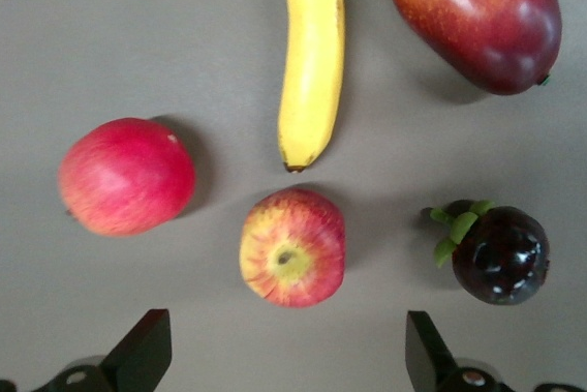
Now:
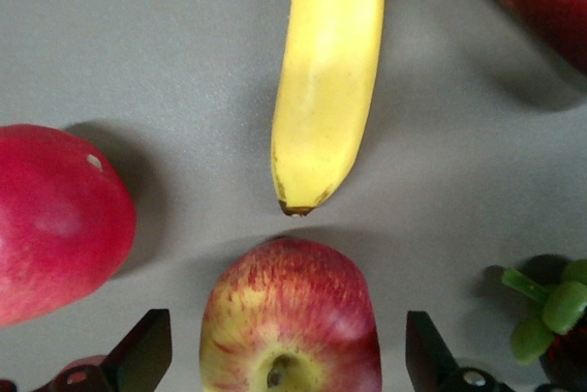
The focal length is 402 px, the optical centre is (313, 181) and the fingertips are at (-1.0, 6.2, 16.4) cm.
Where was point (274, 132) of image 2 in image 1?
[279, 120]
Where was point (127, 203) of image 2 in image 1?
[190, 165]
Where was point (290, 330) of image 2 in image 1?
[295, 233]
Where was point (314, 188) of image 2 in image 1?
[304, 154]
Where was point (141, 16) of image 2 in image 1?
[196, 47]
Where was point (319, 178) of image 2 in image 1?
[307, 147]
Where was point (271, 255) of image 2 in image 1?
[288, 193]
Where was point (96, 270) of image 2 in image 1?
[176, 202]
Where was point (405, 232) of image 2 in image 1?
[367, 185]
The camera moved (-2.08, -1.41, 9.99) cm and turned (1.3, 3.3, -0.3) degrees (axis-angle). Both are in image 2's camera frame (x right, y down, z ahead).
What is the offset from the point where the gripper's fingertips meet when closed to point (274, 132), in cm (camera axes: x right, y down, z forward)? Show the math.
Match in image 1: (279, 120)
Lens distortion: small
With the camera's turn undone = (279, 120) rotated by (-1.3, -3.3, 0.3) degrees = (256, 129)
Parallax in x = 256 - 274 = -18 px
Pixels from centre = 256 - 313 = -57 px
Depth = (focal length * move right - pixels from centre * move ahead) / parallax = (402 * (-2.08) - (-57) * 9.99) / (-18) = (-836.16 - (-569.43)) / (-18) = -266.73 / (-18) = 14.8 cm
Right of the camera = (x - centre x) * depth / focal length = (274 - 313) * 14.8 / 402 = -1.4 cm
Down from the camera = (y - centre y) * depth / focal length = (132 - 181) * 14.8 / 402 = -1.8 cm
From the fingertips = (right, down, depth) - fingertips = (-1.4, -1.8, 14.8) - (-1.0, 6.2, 16.4) = (-0.4, -8.0, -1.6) cm
Between the fingers? no
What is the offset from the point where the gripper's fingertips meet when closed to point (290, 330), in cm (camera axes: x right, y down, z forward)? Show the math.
Match in image 1: (295, 233)
Lens distortion: small
With the camera's turn undone = (295, 233) rotated by (-1.3, -3.3, 0.3) degrees = (271, 242)
Parallax in y = 242 - 330 = -88 px
Pixels from centre = 242 - 181 = 61 px
Depth = (focal length * move down - pixels from centre * move ahead) / parallax = (402 * (-1.41) - 61 * 9.99) / (-88) = (-566.82 - 609.39) / (-88) = -1176.21 / (-88) = 13.4 cm
Right of the camera = (x - centre x) * depth / focal length = (290 - 313) * 13.4 / 402 = -0.8 cm
Down from the camera = (y - centre y) * depth / focal length = (330 - 181) * 13.4 / 402 = 5.0 cm
From the fingertips = (right, down, depth) - fingertips = (-0.8, 5.0, 13.4) - (-1.0, 6.2, 16.4) = (0.2, -1.2, -3.0) cm
Between the fingers? maybe
